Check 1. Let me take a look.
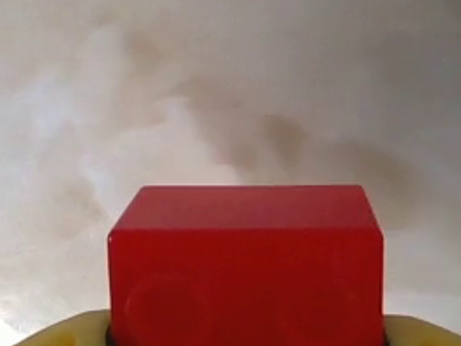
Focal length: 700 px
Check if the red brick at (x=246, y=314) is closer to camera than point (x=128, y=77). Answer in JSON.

{"answer": true}

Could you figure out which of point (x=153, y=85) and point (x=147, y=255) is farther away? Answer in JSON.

{"answer": "point (x=153, y=85)"}

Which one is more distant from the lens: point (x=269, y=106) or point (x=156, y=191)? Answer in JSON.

{"answer": "point (x=269, y=106)"}

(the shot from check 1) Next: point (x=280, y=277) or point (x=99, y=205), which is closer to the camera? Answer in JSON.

{"answer": "point (x=280, y=277)"}

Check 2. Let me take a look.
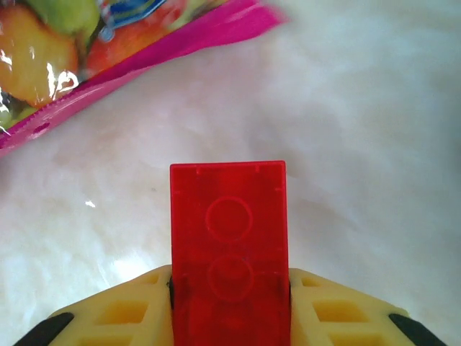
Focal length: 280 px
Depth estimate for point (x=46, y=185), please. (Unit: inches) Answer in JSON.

{"answer_in": 5.8}

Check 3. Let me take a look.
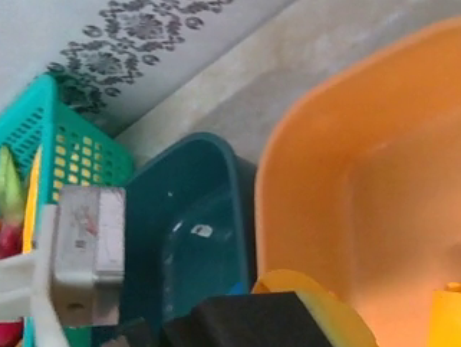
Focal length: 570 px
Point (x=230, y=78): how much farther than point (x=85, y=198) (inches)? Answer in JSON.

{"answer_in": 10.1}

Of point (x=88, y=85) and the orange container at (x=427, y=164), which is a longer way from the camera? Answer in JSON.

{"answer": "point (x=88, y=85)"}

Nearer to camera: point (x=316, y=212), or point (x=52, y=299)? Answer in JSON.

{"answer": "point (x=52, y=299)"}

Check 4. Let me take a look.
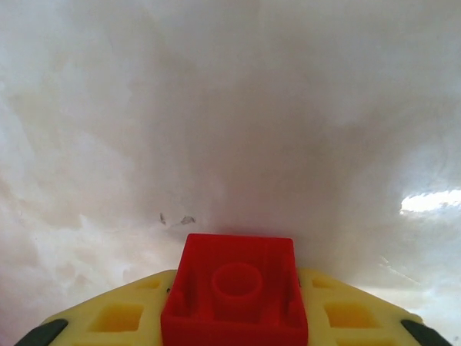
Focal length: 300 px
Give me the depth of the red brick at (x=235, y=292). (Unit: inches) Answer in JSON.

{"answer_in": 3.0}

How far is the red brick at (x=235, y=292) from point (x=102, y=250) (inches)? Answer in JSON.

{"answer_in": 2.7}

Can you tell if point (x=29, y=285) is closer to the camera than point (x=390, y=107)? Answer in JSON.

{"answer": false}

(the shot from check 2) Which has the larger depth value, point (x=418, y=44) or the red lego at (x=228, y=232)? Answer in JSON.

{"answer": "point (x=418, y=44)"}

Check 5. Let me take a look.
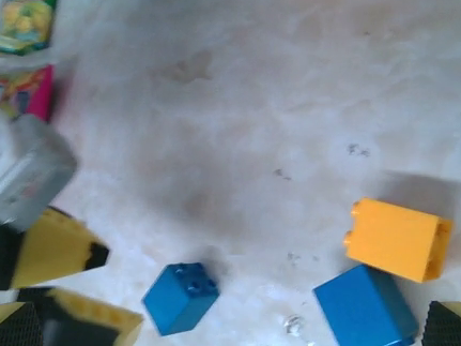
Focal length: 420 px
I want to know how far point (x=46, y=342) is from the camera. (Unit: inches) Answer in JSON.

{"answer_in": 7.1}

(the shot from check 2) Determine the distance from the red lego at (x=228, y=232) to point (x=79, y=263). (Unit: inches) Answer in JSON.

{"answer_in": 4.3}

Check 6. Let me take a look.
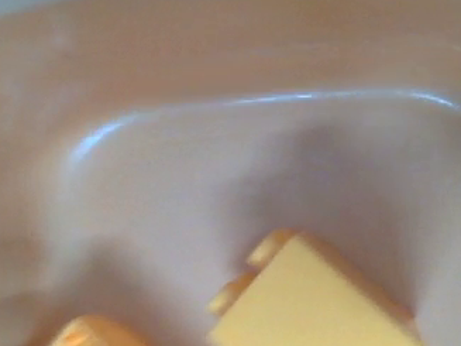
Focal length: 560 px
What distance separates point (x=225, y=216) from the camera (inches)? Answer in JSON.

{"answer_in": 6.3}

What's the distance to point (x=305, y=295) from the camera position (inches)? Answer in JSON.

{"answer_in": 4.8}

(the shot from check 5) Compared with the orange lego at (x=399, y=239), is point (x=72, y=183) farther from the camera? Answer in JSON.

{"answer": true}

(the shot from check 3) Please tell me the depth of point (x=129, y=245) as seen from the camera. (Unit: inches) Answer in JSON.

{"answer_in": 17.8}

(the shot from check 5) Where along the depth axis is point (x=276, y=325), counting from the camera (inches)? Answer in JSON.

{"answer_in": 10.6}

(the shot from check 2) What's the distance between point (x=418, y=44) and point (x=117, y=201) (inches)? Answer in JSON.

{"answer_in": 6.6}

